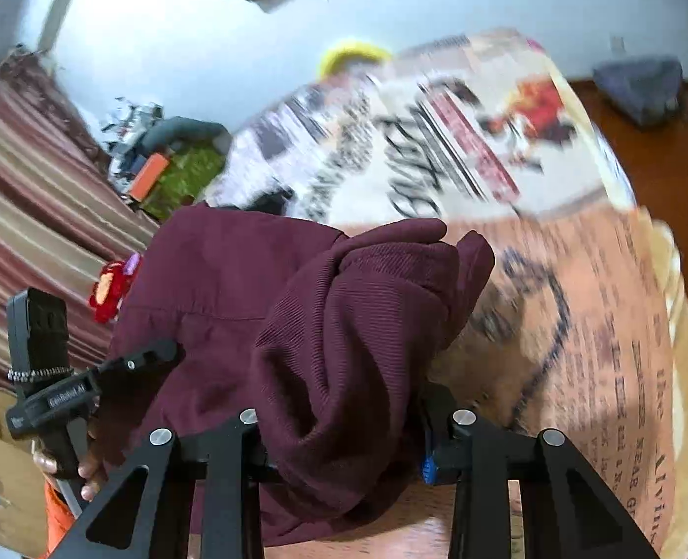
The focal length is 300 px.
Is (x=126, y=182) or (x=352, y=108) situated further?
(x=126, y=182)

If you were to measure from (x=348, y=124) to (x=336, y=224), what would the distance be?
270 mm

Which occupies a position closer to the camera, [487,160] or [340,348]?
[340,348]

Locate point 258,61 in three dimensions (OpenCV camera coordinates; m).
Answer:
(-0.429, -1.077, 1.174)

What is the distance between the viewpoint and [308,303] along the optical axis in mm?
88

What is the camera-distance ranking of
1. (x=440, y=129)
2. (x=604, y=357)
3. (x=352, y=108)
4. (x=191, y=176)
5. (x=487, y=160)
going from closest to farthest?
(x=604, y=357) < (x=487, y=160) < (x=440, y=129) < (x=352, y=108) < (x=191, y=176)

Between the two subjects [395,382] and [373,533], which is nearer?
[395,382]

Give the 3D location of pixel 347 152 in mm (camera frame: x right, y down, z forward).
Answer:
(6, -226, 506)

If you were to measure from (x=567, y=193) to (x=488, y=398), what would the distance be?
0.938 feet

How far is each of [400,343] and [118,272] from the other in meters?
1.471

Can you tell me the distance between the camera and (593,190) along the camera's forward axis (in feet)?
0.914

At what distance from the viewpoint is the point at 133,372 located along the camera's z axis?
0.539ft

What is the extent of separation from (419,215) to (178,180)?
5.247 ft

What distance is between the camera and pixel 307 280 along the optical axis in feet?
0.306

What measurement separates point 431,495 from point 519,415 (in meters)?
0.081

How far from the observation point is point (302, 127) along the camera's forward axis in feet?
2.025

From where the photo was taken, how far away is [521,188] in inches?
13.13

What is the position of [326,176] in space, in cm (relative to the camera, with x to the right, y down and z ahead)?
(-2.9, -16.1, 45.7)

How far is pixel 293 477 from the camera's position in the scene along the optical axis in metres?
0.065

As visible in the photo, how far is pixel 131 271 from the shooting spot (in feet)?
3.750

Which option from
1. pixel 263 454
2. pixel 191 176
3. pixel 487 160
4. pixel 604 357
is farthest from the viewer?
pixel 191 176

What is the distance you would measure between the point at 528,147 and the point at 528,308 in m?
0.269

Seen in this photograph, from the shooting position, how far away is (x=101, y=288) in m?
1.072
